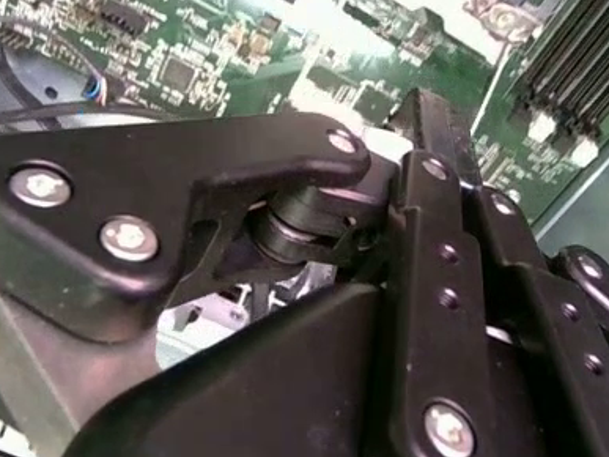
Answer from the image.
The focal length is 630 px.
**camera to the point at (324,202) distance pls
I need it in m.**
0.112m

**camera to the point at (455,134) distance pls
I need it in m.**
0.149m

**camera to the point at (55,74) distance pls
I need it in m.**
0.279m

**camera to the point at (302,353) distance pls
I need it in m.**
0.077m

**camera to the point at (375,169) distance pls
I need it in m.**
0.125m

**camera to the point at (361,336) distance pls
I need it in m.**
0.084m

